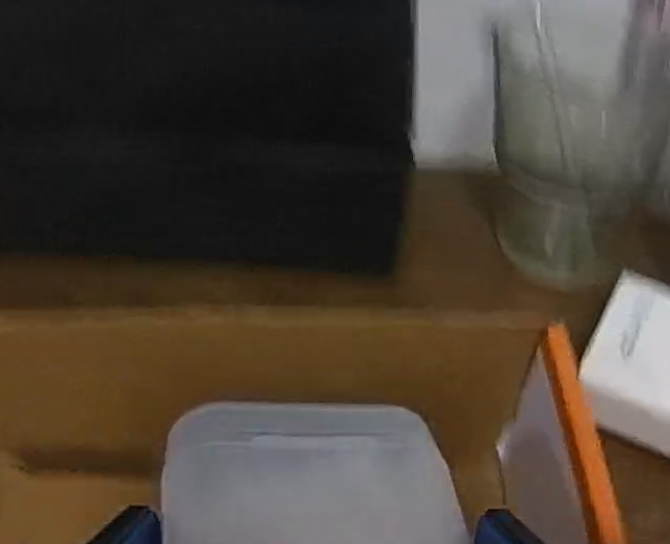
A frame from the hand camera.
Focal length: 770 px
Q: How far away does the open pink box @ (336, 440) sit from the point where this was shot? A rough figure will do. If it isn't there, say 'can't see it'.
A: can't see it
Q: Find any box. Give the pixel, then the depth in inches. If it isn't there, say 'can't see it'.
A: (111, 364), 10 inches
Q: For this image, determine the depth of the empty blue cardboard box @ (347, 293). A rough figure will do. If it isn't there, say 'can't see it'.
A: can't see it
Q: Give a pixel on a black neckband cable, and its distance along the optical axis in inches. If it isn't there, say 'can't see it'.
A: can't see it
